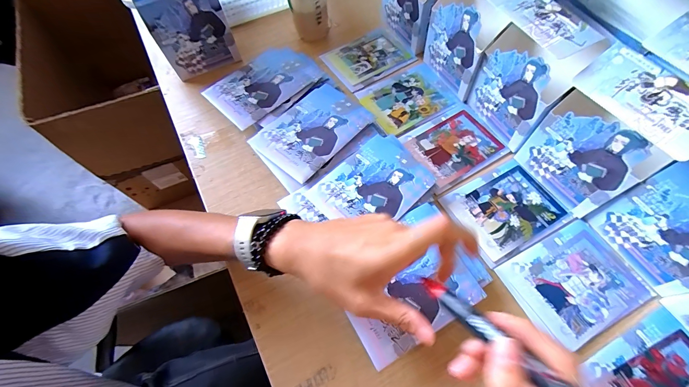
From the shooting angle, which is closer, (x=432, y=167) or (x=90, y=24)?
(x=432, y=167)

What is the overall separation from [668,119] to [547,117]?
11.9 centimetres

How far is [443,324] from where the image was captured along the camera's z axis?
0.325 metres

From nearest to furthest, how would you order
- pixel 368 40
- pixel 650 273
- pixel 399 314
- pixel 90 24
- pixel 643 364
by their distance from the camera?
pixel 399 314
pixel 643 364
pixel 650 273
pixel 368 40
pixel 90 24

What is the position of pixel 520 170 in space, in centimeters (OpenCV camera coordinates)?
(25.2, -3.3, 43.5)

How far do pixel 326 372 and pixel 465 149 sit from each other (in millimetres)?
349

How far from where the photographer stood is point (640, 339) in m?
0.332

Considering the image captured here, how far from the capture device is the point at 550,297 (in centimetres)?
35.4

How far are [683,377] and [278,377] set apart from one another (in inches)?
16.64

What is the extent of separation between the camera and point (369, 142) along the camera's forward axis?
440 mm

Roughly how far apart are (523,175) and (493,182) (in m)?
0.048

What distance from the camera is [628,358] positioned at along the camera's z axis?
324 millimetres

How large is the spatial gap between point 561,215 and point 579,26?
0.227 meters

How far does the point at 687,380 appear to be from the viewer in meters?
0.313

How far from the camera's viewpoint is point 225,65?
0.562 meters

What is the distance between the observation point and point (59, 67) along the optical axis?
843 millimetres

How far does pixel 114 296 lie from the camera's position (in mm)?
286

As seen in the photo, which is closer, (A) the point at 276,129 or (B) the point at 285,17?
(A) the point at 276,129

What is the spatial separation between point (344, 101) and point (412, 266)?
276 millimetres

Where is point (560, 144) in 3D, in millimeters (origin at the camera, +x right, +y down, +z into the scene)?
(264, -60, 371)

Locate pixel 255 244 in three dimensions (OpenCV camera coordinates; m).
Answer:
(-0.080, 0.046, 0.271)

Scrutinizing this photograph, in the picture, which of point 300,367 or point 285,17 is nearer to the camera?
point 300,367

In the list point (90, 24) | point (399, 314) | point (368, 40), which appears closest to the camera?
point (399, 314)
